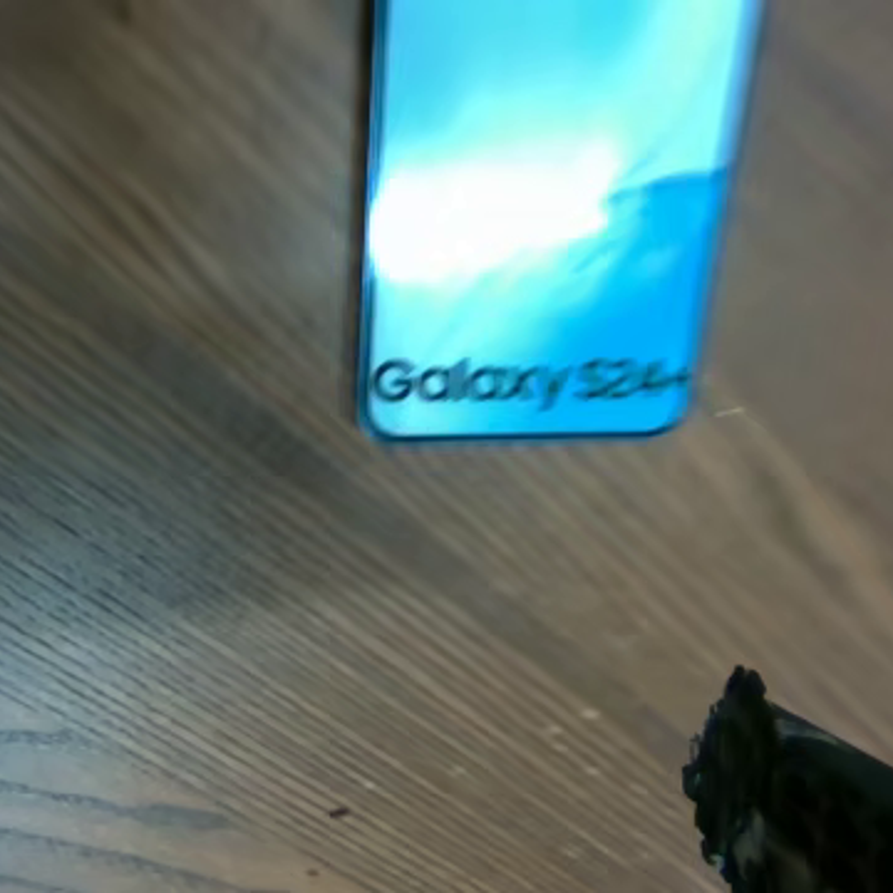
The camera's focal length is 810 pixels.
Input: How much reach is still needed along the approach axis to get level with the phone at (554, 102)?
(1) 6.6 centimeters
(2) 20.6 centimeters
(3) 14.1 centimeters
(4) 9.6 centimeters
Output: (4) 9.6 centimeters
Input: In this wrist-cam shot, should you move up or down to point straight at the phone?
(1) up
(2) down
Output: (1) up
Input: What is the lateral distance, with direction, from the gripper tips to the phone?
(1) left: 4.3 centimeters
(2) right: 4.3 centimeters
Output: (2) right: 4.3 centimeters
